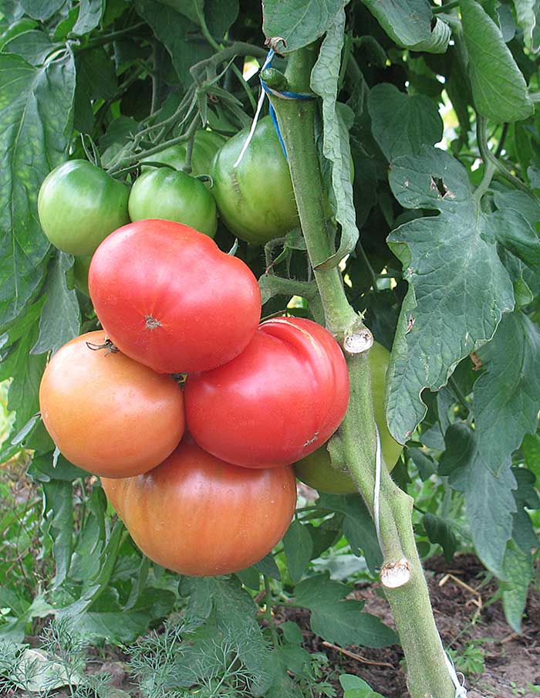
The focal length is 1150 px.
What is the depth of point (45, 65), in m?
0.644
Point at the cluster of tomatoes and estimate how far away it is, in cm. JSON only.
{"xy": [192, 357], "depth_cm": 50.7}
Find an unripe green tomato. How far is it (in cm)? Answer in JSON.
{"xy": [389, 447], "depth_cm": 60.5}
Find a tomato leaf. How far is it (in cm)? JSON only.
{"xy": [456, 283], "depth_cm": 56.5}
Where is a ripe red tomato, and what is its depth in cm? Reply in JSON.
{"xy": [205, 511], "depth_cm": 54.7}
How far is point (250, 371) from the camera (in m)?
0.521
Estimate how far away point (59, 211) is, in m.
0.574
